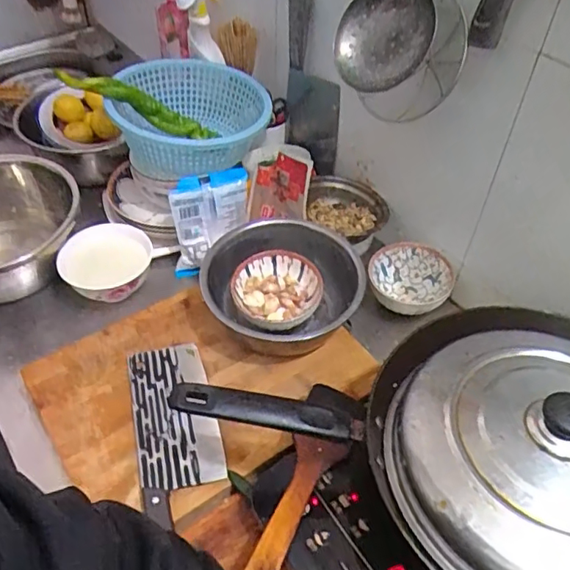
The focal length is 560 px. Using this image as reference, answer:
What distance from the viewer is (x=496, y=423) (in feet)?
1.590

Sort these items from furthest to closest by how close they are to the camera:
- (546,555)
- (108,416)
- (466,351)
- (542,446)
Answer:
(108,416) > (466,351) > (542,446) > (546,555)

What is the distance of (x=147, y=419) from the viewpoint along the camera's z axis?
65.0cm

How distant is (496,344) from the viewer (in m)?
0.552

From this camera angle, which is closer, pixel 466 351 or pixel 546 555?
pixel 546 555

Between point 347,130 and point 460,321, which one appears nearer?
point 460,321

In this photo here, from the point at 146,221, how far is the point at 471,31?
543 mm

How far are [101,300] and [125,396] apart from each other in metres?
0.168

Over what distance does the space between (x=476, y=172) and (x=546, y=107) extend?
11.7cm

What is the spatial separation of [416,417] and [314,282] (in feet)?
0.948

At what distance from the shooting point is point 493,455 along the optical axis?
0.463m

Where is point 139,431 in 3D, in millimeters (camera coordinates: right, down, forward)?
(-165, 166, 638)

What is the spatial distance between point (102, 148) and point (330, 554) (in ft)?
2.199

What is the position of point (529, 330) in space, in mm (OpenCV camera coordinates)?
(246, 46, 566)

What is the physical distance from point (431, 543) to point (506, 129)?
1.427 feet

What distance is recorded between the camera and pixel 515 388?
508 mm

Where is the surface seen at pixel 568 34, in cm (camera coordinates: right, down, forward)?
(26.9, -23.7, 53.2)

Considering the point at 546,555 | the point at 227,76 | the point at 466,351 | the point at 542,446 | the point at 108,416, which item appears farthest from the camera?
the point at 227,76

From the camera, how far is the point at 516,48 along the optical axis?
561 mm

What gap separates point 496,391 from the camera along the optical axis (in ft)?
1.671

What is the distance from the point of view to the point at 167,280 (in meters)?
0.857

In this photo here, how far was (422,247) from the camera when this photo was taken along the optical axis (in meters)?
0.813

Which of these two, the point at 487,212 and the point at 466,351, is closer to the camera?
the point at 466,351
